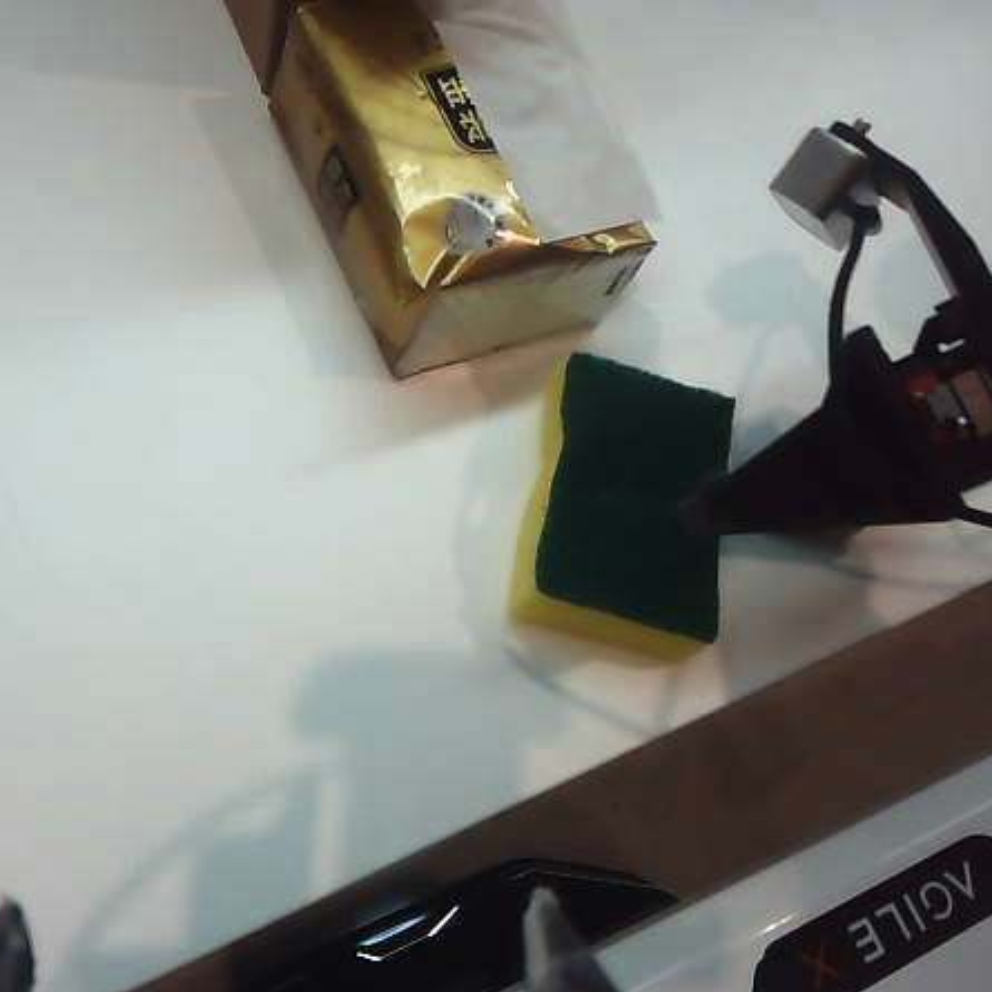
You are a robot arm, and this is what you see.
To grasp the sponge at (625, 511), the jaws have to slide right.
Projected onto the approach axis, the distance from the fingertips to the sponge at (625, 511) comes to 266 millimeters.
